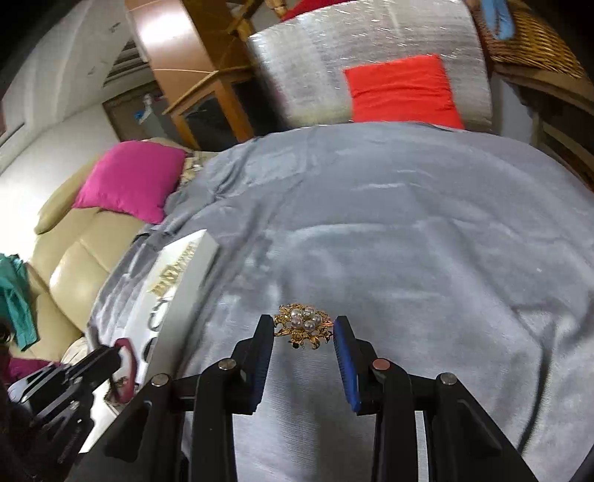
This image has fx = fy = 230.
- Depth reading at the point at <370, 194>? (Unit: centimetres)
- 36.1 cm
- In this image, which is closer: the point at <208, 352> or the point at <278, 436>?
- the point at <278, 436>
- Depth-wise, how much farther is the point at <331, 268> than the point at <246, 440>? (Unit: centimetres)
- 11.3 cm
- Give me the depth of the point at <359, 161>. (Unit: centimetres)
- 49.3 cm
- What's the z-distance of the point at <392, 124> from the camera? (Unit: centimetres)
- 57.1 cm
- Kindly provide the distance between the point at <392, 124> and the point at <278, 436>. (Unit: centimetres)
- 77.0 cm
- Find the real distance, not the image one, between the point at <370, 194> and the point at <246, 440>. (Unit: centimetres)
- 38.3 cm
